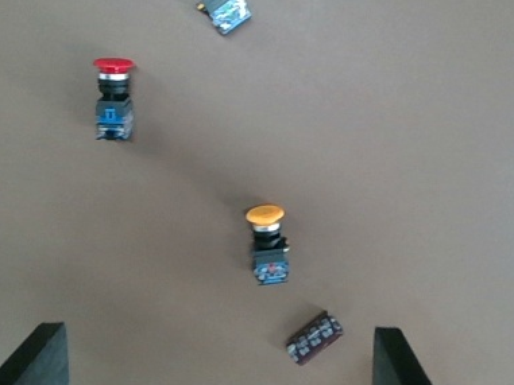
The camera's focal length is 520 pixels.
left or right to line up w/ the orange-capped button @ [269, 244]?
Answer: right
left or right to line up w/ the red-capped button @ [111, 98]?
Answer: left
What's the remaining forward stroke to the red-capped button @ [111, 98]? (in centimetres)
Answer: roughly 35.7 cm
If we only count the gripper's forward direction, how far is the orange-capped button @ [269, 244] from the fingertips? (in centimetres)
Answer: roughly 38.2 cm
